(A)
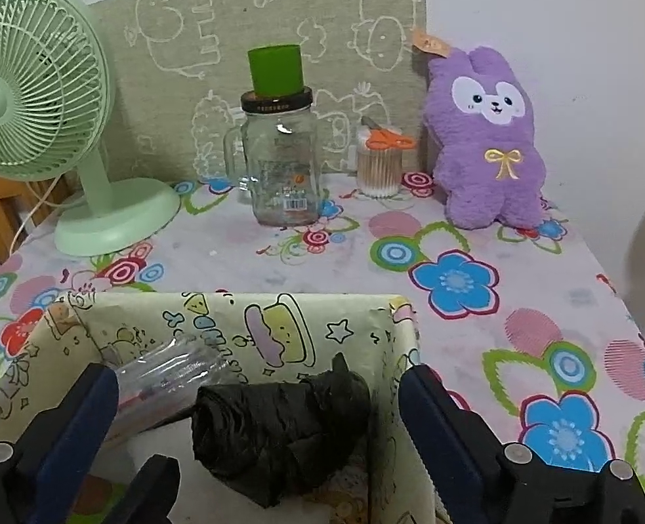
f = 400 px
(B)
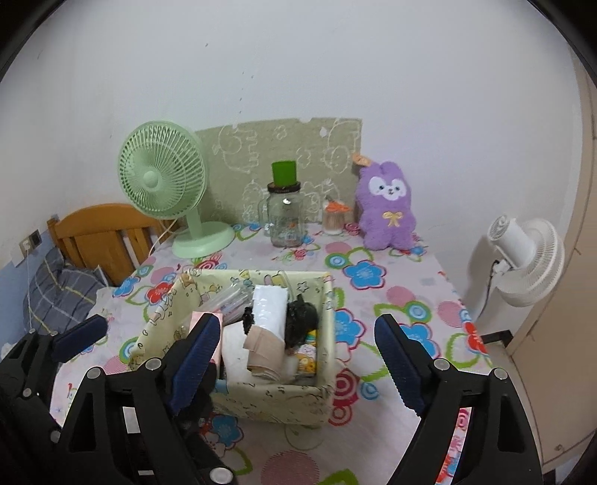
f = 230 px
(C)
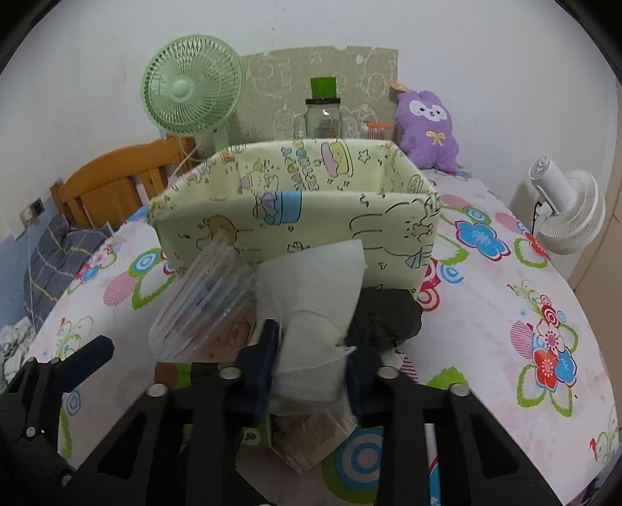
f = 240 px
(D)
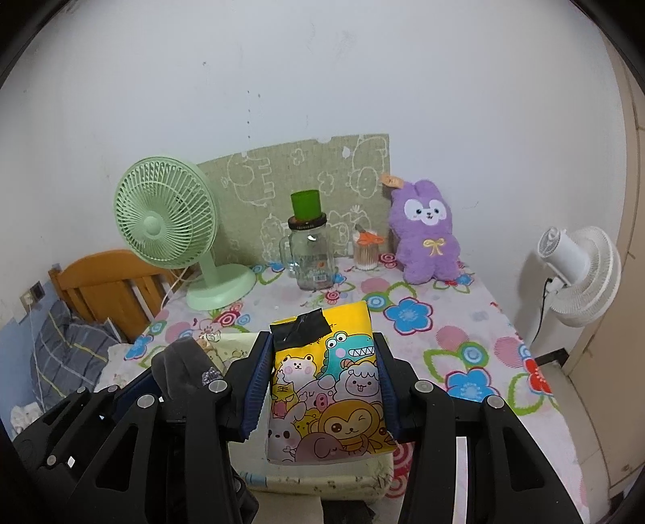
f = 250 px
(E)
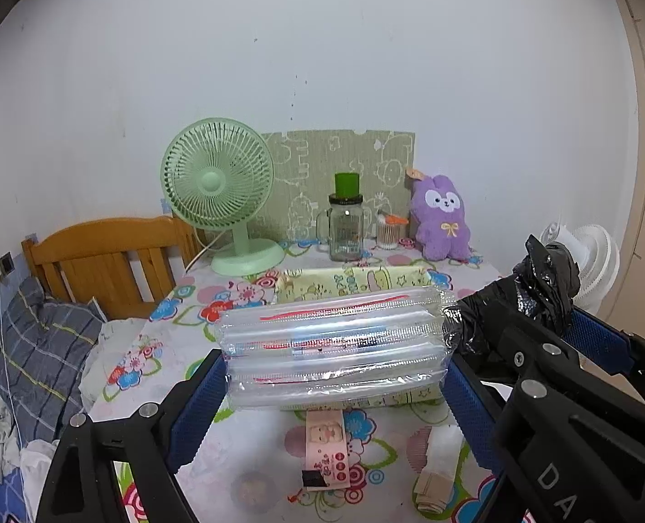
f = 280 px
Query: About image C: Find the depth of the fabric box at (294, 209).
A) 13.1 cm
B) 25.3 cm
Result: A
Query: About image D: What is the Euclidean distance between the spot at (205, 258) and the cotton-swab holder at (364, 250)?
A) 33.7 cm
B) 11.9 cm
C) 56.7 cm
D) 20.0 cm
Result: A
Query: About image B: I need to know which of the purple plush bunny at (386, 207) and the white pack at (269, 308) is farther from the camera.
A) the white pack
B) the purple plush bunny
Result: B
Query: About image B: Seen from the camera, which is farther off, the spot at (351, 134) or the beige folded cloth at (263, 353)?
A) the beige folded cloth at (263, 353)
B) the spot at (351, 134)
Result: B
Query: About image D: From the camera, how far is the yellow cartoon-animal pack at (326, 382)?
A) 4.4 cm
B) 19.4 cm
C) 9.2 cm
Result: C
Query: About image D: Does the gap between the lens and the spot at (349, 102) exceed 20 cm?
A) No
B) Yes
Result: B
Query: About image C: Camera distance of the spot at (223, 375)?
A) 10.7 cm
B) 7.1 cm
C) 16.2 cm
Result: B
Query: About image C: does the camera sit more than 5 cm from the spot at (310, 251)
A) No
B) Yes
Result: B
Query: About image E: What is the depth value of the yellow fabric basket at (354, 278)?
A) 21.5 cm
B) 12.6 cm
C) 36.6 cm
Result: C
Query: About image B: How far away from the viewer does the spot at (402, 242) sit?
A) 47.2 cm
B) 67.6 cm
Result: A
